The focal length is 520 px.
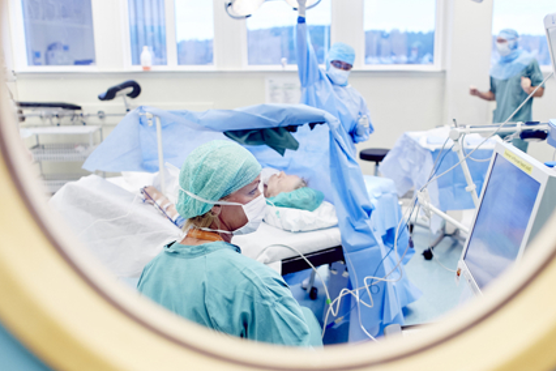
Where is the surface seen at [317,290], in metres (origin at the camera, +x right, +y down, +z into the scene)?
(0.22, 0.58, 2.86)

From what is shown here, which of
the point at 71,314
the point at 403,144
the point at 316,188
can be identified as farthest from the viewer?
the point at 403,144

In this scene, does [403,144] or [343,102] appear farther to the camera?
[403,144]

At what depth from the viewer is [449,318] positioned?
2.01 ft

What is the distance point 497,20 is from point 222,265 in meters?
4.23

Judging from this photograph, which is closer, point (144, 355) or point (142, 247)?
point (144, 355)

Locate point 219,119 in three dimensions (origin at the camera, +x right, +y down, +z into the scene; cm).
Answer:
(-22, -25, 203)

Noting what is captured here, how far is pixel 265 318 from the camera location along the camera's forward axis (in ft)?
4.16

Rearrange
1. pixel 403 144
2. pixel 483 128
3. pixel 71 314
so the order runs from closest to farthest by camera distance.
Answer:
pixel 71 314 < pixel 483 128 < pixel 403 144

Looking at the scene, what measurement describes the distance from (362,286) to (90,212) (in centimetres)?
114

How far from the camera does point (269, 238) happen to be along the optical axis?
2116 millimetres

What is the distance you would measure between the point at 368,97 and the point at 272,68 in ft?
2.96

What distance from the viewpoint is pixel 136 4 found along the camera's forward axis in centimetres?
485

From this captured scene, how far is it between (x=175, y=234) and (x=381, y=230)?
955 millimetres

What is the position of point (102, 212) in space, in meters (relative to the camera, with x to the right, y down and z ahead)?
(-0.70, 0.11, 2.17)

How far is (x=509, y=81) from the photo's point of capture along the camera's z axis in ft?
12.6

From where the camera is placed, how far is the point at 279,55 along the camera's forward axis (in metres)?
4.83

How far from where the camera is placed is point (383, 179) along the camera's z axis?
2928 millimetres

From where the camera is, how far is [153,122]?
2.18 meters

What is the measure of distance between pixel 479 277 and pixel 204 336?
2.68 ft

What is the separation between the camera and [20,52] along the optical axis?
4.98m

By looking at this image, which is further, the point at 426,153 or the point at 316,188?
the point at 426,153

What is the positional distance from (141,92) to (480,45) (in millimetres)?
3005
